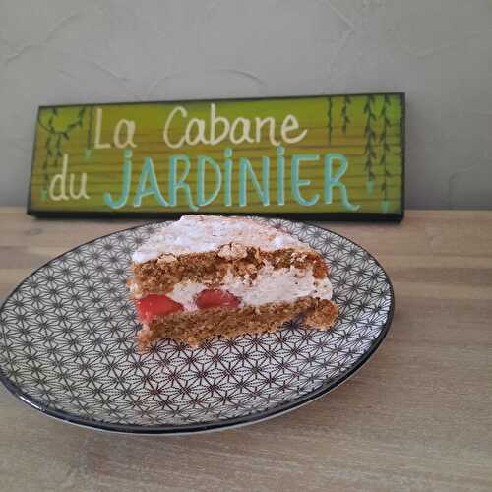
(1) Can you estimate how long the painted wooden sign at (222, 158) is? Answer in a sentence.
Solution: The true length of the painted wooden sign at (222, 158), not its pixel size, is 24.7 centimeters.
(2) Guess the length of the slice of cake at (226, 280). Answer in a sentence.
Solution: The estimate for the length of the slice of cake at (226, 280) is 10.6 centimeters.
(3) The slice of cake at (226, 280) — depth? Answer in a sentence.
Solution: In camera coordinates, the slice of cake at (226, 280) has a depth of 40.9 centimeters.
